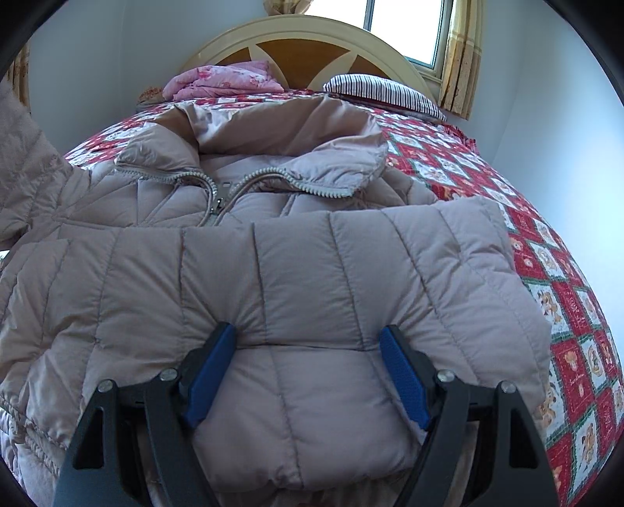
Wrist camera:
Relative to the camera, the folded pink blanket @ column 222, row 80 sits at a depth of 33 inches.
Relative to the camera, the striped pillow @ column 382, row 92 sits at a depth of 36 inches.
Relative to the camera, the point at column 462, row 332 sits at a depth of 4 inches.
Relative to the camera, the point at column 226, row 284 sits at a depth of 4 inches.
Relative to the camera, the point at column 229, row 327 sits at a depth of 4 inches.
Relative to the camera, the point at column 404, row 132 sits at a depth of 24 inches.
